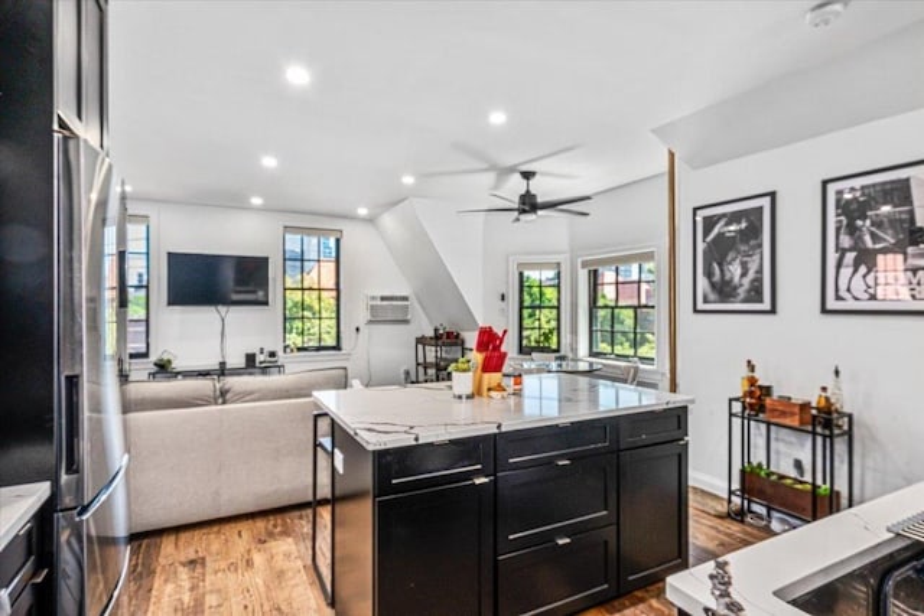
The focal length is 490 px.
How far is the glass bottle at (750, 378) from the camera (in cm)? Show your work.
Edge pixels: (750, 358), (745, 397)
Actual span ≈ 26.1 cm
Apparent span = sqrt((750 - 745)^2 + (397 - 358)^2) = 39 px
Depth = focal length * actual span / apparent span = 490 * 26.1 / 39 = 327.9 cm
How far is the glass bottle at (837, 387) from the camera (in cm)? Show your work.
Edge pixels: (835, 364), (839, 411)
Actual span ≈ 27.8 cm
Apparent span = sqrt((839 - 835)^2 + (411 - 364)^2) = 47 px
Depth = focal length * actual span / apparent span = 490 * 27.8 / 47 = 289.8 cm
